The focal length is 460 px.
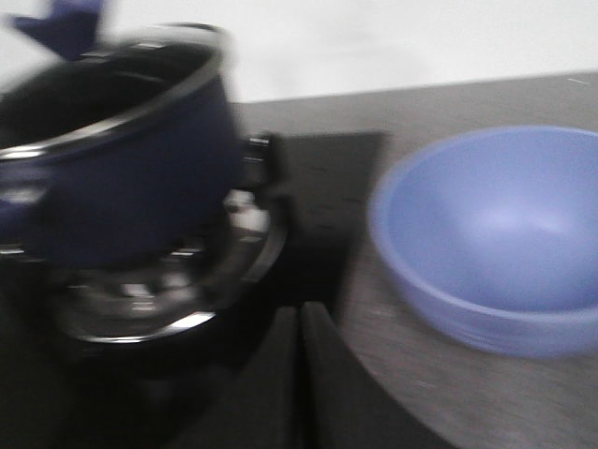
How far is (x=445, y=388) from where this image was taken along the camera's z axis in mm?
244

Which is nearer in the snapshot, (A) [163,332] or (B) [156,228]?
(B) [156,228]

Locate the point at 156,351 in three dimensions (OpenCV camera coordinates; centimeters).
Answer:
(-9.2, 8.1, 30.0)

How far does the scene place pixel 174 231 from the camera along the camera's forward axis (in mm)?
274

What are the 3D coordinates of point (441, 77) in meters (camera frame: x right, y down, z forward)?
(0.159, -0.164, 0.510)

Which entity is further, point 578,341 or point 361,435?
point 578,341

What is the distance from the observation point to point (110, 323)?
0.32m

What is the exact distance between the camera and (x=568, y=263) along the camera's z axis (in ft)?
0.90

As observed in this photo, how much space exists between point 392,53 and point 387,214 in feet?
1.02

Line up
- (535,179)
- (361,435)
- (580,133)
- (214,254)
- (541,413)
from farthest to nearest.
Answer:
(214,254)
(535,179)
(580,133)
(541,413)
(361,435)

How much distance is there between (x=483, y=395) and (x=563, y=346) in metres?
0.07

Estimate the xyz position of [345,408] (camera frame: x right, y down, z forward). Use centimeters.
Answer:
(0.7, 2.8, 7.1)

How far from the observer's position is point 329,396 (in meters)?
0.07

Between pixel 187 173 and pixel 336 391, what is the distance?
0.681 ft

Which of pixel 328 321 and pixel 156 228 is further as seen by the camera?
pixel 156 228

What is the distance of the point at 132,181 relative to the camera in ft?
0.80

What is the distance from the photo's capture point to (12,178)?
0.757 feet

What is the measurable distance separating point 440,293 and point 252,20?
16.55 inches

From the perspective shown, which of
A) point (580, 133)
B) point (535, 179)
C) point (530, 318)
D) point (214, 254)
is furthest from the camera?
point (214, 254)

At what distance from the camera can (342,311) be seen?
0.30 m

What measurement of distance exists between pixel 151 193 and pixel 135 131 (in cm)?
3.7

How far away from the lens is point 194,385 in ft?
0.90

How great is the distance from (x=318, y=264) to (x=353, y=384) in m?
0.25
